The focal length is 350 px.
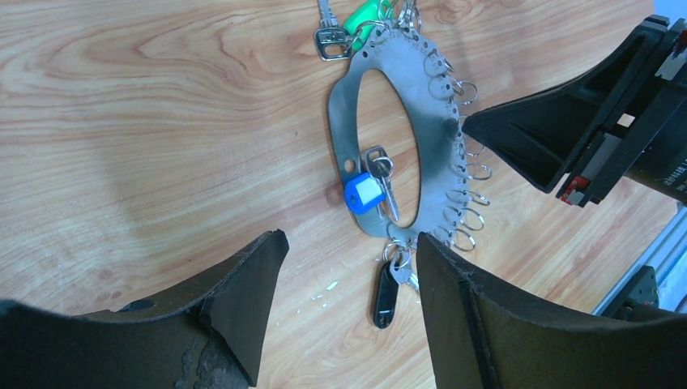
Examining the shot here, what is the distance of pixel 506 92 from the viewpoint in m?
0.317

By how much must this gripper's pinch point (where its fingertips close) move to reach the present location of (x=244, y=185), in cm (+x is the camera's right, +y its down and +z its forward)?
(-5.8, -2.5, 4.9)

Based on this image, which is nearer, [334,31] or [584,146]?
[584,146]

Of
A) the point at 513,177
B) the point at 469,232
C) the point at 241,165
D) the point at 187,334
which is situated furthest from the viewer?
the point at 513,177

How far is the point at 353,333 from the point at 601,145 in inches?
7.39

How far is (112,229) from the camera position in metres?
0.167

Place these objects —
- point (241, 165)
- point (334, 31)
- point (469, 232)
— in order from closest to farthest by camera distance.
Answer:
point (241, 165)
point (334, 31)
point (469, 232)

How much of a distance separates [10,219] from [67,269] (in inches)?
1.19

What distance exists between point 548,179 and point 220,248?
20.7cm

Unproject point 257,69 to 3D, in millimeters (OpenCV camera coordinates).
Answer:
(-53, -74, 200)

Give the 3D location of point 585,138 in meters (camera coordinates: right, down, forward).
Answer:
(0.133, -0.034, 0.197)

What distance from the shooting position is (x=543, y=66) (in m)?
0.346

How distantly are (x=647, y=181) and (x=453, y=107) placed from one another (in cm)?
13.5

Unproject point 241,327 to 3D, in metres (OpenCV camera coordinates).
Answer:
(-0.030, 0.036, 0.098)

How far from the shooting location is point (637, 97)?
0.585 feet

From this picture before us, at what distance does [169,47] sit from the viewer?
6.95 inches

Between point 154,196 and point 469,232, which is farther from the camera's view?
point 469,232

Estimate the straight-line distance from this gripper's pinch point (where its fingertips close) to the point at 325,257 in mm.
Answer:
81

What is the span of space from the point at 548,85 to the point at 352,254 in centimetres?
27.6

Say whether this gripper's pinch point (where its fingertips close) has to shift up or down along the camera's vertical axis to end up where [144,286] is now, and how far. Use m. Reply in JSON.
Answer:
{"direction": "down", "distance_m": 0.027}

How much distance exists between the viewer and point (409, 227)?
260mm

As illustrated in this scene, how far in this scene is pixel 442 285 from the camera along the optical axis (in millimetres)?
108

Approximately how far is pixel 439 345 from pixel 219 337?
0.220 ft

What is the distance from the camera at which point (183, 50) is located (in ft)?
0.591

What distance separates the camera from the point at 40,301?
0.504ft

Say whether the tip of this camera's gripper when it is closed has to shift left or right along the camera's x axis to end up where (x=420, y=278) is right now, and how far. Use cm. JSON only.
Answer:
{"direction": "right", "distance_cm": 3.0}

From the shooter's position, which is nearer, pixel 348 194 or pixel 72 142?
pixel 72 142
